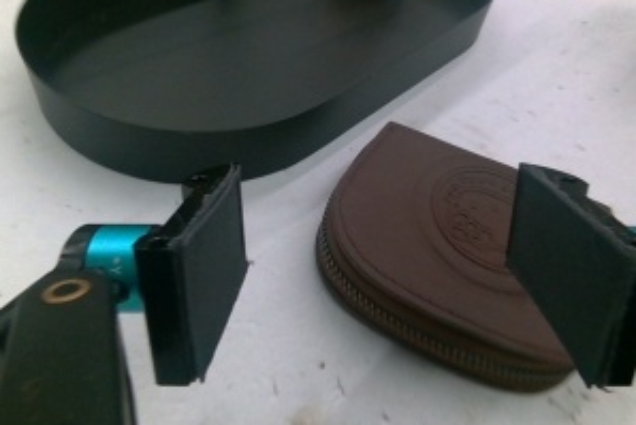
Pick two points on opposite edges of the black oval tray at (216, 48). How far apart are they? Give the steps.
True size ≈ 21.9 cm
Edges: (24, 58), (451, 58)
Size in the image = 451 − 24 = 427 px
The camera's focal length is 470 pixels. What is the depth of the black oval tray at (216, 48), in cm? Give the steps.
Depth = focal length × true size ÷ size in the image = 470 × 21.9 ÷ 427 = 24.1 cm
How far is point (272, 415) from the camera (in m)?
0.141
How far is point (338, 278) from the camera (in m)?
0.158
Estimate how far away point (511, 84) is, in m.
0.282
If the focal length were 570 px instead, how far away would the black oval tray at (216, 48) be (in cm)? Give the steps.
Depth = focal length × true size ÷ size in the image = 570 × 21.9 ÷ 427 = 29.2 cm
